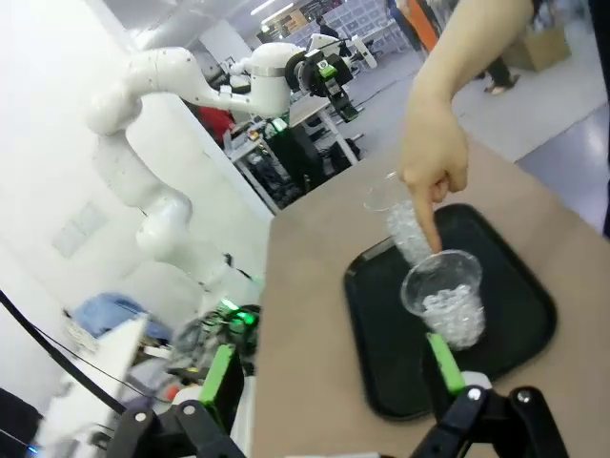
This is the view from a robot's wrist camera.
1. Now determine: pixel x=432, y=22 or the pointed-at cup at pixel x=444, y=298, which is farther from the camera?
pixel x=432, y=22
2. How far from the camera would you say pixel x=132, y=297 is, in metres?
2.38 metres
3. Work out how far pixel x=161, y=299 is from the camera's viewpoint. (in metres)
2.42 metres
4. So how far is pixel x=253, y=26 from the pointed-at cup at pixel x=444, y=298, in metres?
5.92 metres
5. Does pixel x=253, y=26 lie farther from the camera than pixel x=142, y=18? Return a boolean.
true
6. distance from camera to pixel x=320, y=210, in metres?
0.94 metres
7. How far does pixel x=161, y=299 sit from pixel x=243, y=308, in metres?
1.75 metres
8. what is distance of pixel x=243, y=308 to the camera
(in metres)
0.91 metres
